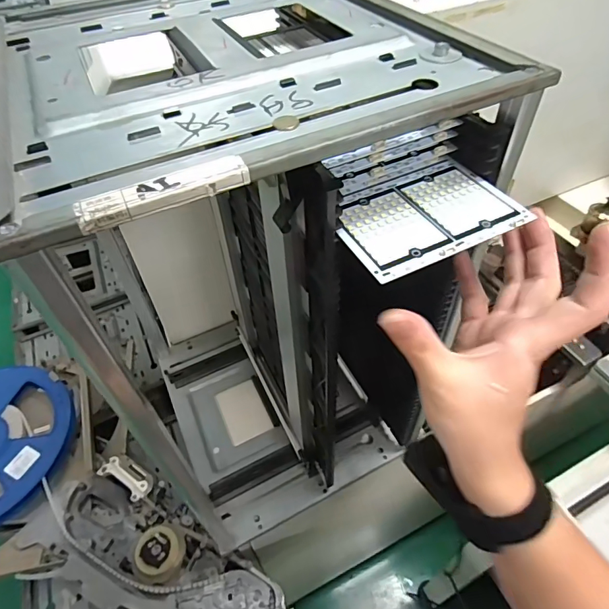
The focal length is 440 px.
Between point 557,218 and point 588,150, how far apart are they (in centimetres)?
16.7

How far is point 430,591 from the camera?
4.221 ft

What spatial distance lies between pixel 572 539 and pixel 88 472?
2.502 feet

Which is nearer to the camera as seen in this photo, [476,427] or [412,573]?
[476,427]

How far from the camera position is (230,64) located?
0.931 ft

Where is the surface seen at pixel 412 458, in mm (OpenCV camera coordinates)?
(85, 120, 360)

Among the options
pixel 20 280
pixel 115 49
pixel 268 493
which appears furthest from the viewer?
pixel 20 280

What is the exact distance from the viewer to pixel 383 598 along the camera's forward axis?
51.14 inches

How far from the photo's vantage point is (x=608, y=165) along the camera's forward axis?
1.048 meters

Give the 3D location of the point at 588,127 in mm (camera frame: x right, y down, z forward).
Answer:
(635, -400, 959)

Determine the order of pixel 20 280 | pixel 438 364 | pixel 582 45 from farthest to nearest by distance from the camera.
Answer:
pixel 20 280
pixel 582 45
pixel 438 364

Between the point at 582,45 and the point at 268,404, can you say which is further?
the point at 582,45

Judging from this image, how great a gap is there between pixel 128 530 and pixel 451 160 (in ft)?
2.424

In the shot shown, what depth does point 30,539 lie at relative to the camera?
731 millimetres

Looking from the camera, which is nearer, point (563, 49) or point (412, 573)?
point (563, 49)

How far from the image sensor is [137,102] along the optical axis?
0.850 ft

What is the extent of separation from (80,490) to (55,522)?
5.6 cm

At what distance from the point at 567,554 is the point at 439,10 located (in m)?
0.648

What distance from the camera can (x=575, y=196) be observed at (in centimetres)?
112.4

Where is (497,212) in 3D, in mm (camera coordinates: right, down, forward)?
(123, -60, 278)

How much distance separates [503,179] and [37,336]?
1.175 meters

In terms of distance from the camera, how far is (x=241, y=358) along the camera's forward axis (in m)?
0.765

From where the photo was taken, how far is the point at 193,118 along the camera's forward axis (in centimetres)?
25.1
